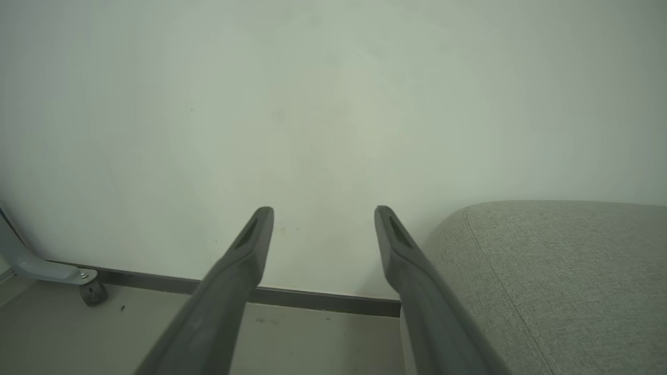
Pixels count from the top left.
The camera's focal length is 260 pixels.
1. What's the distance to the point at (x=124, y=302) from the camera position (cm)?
approx. 57.1 cm
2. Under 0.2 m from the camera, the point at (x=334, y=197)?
no
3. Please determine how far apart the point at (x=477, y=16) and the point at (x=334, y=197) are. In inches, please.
approx. 11.6 in
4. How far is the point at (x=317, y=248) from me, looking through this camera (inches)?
approx. 19.2 in
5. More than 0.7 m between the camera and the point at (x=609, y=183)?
no
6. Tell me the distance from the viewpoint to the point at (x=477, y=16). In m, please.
approx. 0.287 m
